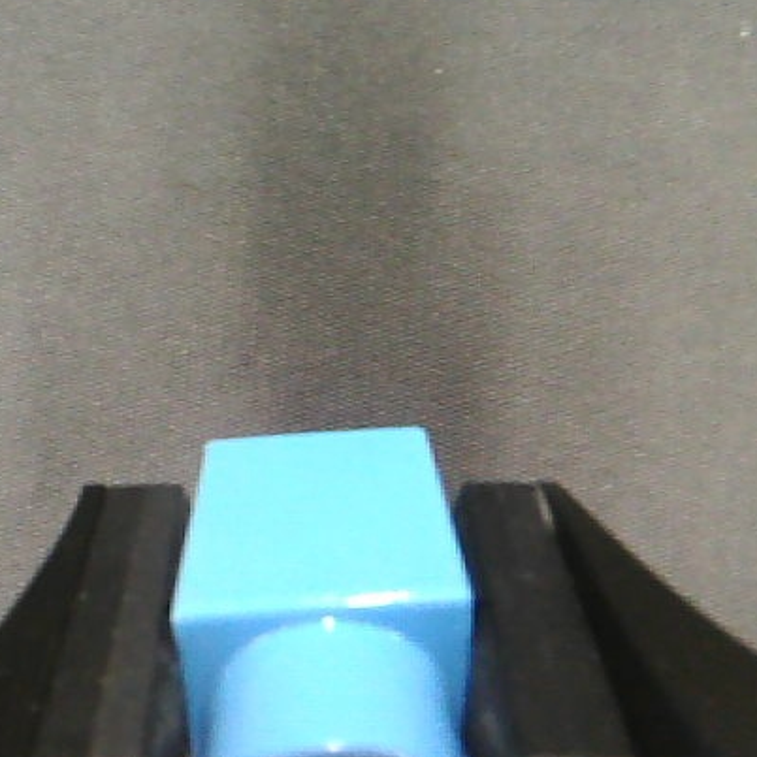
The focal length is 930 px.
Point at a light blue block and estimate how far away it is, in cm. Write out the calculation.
Location: (324, 601)
Edges: (174, 604), (471, 606)
Apparent span = sqrt((471 - 174)^2 + (606 - 604)^2) = 297 px
Actual span: about 2.7 cm
Distance = focal length * actual span / apparent span = 930 * 2.7 / 297 = 8.5 cm
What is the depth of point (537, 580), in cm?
8.9
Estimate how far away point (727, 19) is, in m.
0.274
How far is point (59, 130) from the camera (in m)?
0.273
